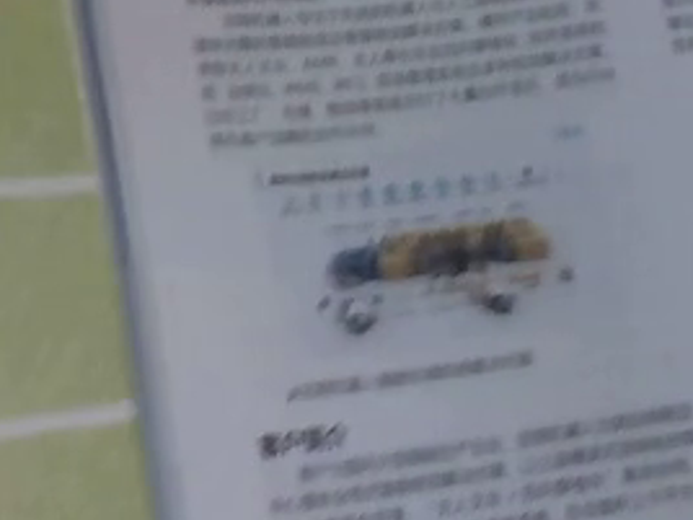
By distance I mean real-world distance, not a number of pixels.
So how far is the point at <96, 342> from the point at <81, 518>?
The direct distance between the point at <96, 342> and the point at <81, 518> works out to 3.2 cm.

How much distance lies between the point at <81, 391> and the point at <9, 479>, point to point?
A string stretched from the point at <81, 391> to the point at <9, 479> would measure 2.1 cm.

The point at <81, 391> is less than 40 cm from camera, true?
yes

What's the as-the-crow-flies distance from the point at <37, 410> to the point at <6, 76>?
The segment joining the point at <37, 410> and the point at <6, 76> has a length of 6.4 cm.

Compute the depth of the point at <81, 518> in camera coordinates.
The distance between the lens and the point at <81, 518> is 26.4 cm.

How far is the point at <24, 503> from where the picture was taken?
The scene depth at the point at <24, 503> is 26.0 cm.

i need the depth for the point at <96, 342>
The point at <96, 342> has a depth from the camera of 27.6 cm.

